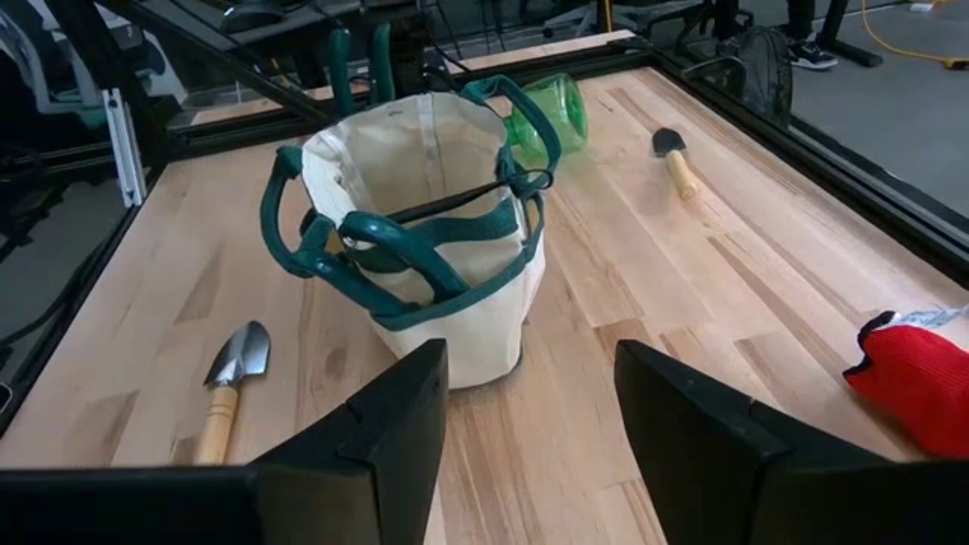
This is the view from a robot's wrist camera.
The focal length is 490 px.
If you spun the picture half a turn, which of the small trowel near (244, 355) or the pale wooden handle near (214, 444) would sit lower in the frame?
the small trowel
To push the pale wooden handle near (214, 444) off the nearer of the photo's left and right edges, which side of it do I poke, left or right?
right
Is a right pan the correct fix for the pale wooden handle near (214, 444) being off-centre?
no
